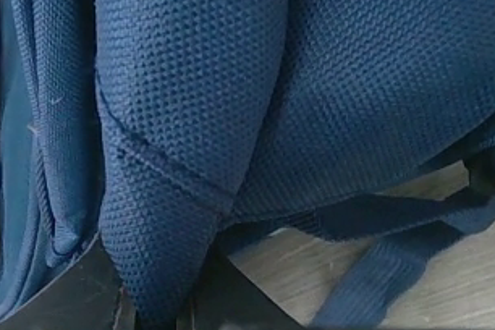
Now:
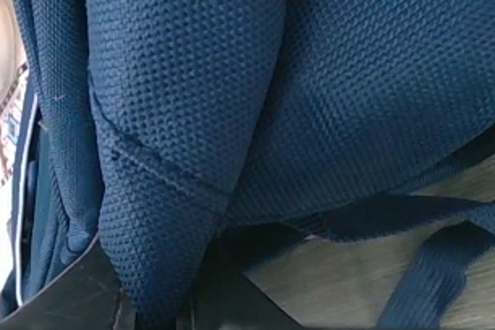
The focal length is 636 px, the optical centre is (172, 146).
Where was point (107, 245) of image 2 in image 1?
on the gripper
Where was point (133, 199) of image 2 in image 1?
moved
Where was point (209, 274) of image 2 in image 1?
on the gripper
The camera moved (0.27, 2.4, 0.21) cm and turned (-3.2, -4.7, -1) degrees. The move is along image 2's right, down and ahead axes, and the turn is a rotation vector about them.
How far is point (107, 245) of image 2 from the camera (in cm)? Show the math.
Match in image 1: it moves with the camera, so can't triangulate
Estimated depth ≈ 8.9 cm
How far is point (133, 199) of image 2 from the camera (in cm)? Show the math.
Match in image 1: it moved, so can't triangulate
Estimated depth ≈ 8.2 cm
